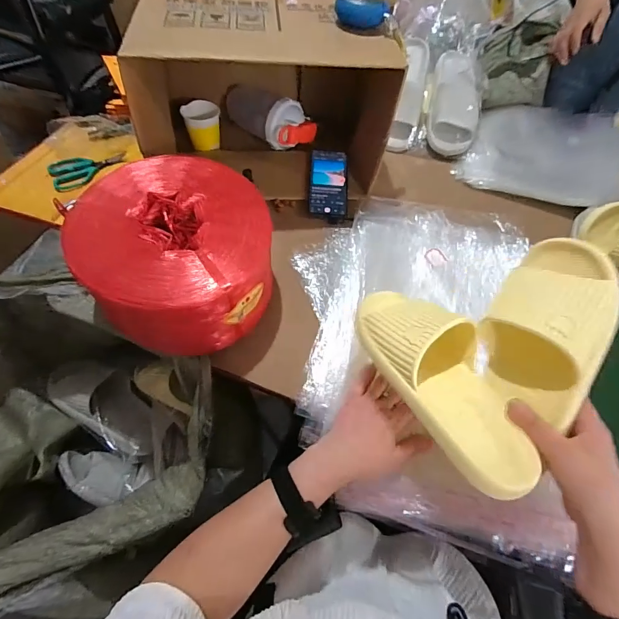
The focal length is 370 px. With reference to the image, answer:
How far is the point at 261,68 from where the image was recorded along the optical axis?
0.751 m

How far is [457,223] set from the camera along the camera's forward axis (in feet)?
2.220

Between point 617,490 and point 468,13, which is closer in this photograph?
point 617,490

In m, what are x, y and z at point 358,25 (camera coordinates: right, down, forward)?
(0.078, -0.454, 0.589)

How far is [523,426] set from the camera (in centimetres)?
36.5

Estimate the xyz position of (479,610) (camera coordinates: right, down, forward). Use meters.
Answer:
(0.211, 0.373, 0.457)

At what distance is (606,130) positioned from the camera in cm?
92.1

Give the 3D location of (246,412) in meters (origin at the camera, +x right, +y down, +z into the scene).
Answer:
(-0.105, 0.172, 0.616)

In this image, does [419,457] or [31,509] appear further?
[31,509]

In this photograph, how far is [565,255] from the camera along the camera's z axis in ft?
1.328

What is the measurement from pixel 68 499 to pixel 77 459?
0.070m

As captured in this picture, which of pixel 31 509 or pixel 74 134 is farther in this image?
pixel 74 134

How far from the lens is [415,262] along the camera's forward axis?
23.29 inches

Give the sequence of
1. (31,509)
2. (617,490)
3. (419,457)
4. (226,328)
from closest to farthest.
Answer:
(617,490), (419,457), (226,328), (31,509)

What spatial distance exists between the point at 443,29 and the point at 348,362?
2.880 ft

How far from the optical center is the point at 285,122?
0.729m

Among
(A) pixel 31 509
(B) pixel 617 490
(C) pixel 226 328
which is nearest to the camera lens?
(B) pixel 617 490

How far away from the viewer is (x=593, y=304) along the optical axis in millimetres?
358

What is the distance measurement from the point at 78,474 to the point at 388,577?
592 mm

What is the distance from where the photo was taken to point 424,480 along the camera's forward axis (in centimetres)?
44.4

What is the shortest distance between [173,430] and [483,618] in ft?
1.804

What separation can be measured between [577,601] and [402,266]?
1.395ft

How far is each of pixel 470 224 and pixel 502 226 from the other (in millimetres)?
55
